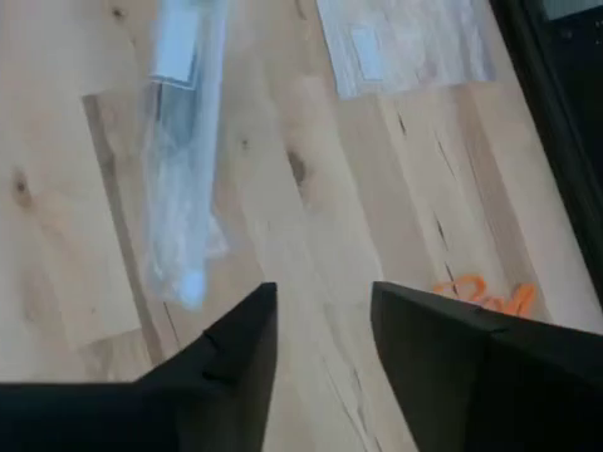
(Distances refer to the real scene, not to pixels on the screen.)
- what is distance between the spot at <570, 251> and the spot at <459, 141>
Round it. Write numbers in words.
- Fourteen centimetres.
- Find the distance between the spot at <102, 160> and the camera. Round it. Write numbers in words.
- Twenty-seven centimetres.
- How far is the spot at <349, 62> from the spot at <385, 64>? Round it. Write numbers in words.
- Three centimetres.
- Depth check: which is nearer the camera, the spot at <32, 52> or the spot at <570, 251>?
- The spot at <32, 52>.
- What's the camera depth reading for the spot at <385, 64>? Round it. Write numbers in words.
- Thirty-four centimetres.
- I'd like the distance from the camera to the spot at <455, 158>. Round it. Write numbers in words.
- Thirty-four centimetres.
